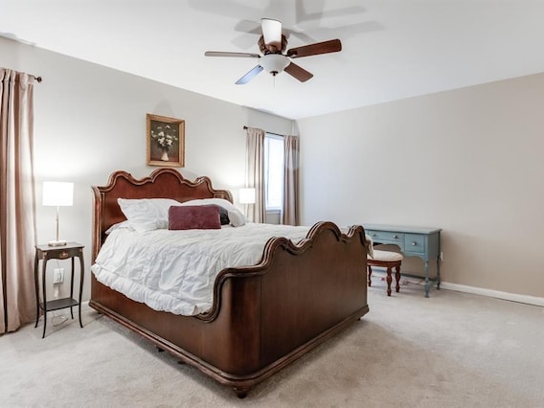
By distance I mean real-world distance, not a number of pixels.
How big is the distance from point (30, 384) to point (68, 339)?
0.67 metres

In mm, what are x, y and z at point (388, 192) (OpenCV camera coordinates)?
(1711, -175, 4834)

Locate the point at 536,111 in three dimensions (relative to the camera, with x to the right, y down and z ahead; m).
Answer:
(2.95, -1.03, 3.62)

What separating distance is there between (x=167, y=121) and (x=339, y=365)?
11.1 feet

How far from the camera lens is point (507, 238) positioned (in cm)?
382

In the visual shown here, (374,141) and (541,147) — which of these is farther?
(374,141)

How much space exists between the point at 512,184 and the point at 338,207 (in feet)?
7.86

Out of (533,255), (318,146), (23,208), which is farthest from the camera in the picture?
(318,146)

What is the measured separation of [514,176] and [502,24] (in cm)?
188

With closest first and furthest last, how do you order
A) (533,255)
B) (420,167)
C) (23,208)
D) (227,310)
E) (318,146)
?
(227,310) → (23,208) → (533,255) → (420,167) → (318,146)

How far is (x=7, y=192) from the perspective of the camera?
2980 millimetres

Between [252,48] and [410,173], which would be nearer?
[252,48]

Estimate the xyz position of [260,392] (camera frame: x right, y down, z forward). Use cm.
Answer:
(-7, 116, 206)

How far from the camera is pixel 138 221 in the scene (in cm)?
331

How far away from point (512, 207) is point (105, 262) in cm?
445

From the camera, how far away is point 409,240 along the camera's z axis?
4068mm

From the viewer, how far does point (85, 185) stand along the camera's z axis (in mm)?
3577

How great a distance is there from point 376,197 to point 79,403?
13.9 ft

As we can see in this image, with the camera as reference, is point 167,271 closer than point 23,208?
Yes

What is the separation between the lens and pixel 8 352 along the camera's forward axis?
2.59 m

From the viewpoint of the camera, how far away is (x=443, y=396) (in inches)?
77.9

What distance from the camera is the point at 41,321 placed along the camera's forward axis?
3.20 metres

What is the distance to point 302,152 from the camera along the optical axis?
5900mm
